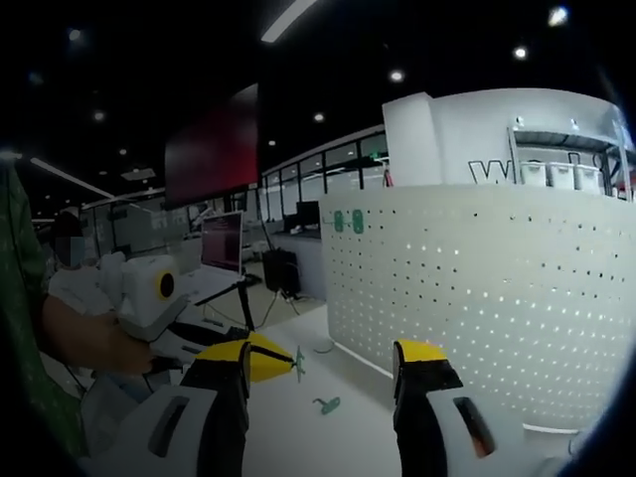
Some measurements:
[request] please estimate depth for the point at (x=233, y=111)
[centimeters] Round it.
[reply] ~54 centimeters.
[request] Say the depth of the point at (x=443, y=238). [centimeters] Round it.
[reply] ~25 centimeters.
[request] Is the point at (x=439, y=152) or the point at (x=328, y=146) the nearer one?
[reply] The point at (x=439, y=152).
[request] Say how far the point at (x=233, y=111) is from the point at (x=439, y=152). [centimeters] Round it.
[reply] ~238 centimeters.
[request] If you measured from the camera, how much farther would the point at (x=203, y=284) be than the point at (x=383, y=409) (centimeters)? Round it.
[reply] ~41 centimeters.
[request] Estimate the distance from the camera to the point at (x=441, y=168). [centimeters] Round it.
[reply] ~210 centimeters.
